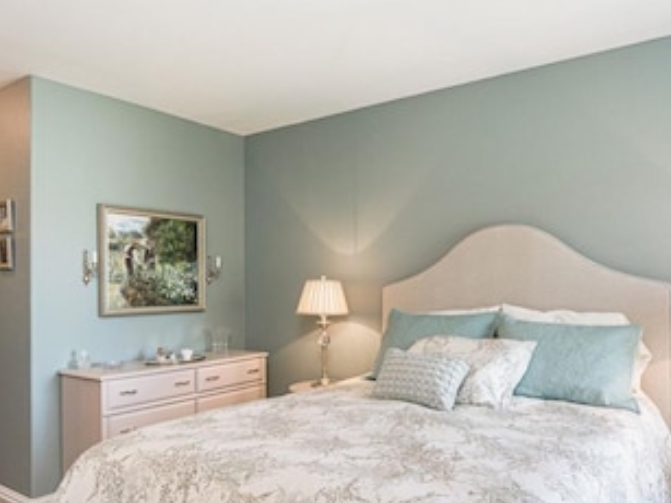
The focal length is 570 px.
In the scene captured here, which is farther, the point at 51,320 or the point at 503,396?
the point at 51,320

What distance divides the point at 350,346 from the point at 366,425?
1.97 meters

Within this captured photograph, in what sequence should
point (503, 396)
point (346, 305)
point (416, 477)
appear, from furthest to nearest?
1. point (346, 305)
2. point (503, 396)
3. point (416, 477)

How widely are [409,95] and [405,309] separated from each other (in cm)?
148

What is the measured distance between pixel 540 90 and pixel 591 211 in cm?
79

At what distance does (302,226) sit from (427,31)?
197 cm

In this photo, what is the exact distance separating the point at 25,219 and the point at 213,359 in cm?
150

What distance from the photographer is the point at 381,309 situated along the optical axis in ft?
13.3

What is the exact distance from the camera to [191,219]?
14.7ft

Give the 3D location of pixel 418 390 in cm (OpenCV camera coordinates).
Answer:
(39, 65, 262)

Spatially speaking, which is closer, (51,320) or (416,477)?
(416,477)

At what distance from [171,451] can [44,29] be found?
2.26 m

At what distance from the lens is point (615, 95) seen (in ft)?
10.4

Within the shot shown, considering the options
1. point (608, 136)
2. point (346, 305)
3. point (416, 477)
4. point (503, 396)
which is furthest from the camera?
point (346, 305)

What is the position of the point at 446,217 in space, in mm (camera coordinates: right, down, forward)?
(742, -212, 3800)

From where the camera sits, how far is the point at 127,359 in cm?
402

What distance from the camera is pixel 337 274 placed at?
436cm

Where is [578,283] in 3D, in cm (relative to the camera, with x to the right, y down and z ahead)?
(134, 18, 313)

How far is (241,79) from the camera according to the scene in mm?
3698

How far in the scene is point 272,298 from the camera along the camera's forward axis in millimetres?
4763

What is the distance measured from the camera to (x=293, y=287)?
463cm

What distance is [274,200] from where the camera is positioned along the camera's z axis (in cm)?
480
